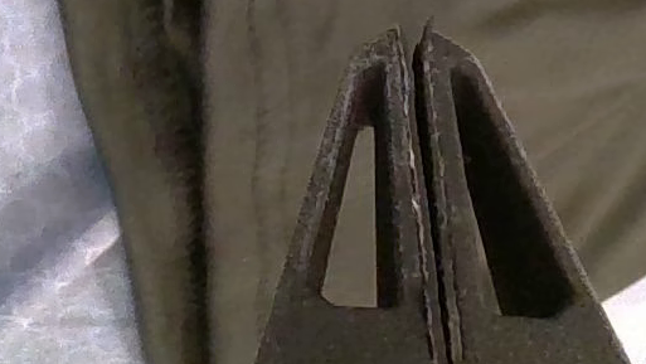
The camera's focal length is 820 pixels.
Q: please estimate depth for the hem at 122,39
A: The depth is 5.9 inches.
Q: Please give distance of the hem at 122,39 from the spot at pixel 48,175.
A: Close to 1.1 inches.
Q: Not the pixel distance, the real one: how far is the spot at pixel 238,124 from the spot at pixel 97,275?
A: Roughly 1.6 inches.
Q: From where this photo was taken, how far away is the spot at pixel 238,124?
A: The depth is 6.3 inches.
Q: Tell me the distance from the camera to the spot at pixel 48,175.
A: Its depth is about 5.9 inches.
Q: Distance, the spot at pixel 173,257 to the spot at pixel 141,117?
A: It comes to 1.2 inches.
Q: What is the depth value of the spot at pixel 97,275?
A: The camera is 6.4 inches from the spot at pixel 97,275.
